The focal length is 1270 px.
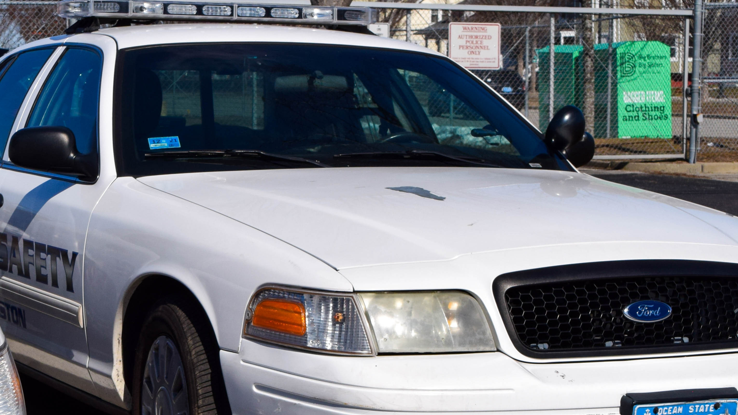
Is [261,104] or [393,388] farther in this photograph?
[261,104]

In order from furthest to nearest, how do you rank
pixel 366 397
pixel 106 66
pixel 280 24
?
pixel 280 24, pixel 106 66, pixel 366 397

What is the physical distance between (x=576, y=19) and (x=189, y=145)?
17.4 m

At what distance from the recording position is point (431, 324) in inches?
124

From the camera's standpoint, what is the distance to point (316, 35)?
5.09 meters

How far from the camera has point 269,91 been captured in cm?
463

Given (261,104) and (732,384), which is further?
(261,104)

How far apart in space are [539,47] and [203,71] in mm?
19749

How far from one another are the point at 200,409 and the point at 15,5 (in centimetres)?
1128

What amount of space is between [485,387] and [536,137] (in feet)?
6.97

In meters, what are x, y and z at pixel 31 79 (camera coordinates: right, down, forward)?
(-1.38, -0.53, 5.22)

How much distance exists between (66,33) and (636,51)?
15110 mm

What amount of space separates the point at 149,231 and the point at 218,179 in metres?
0.37

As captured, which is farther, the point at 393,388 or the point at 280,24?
the point at 280,24

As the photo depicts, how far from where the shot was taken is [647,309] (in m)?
3.31

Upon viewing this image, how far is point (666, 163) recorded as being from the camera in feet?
58.5

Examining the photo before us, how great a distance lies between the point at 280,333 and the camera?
321 centimetres

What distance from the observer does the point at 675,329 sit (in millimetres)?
3354

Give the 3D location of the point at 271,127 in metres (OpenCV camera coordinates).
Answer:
(-0.35, -0.28, 4.51)

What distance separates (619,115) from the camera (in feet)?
64.3

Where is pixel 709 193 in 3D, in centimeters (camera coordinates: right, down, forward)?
(381, -16, 1423)

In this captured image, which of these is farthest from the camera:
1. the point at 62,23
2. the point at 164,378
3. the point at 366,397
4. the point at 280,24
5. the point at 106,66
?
the point at 62,23

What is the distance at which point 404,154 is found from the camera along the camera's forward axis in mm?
4547
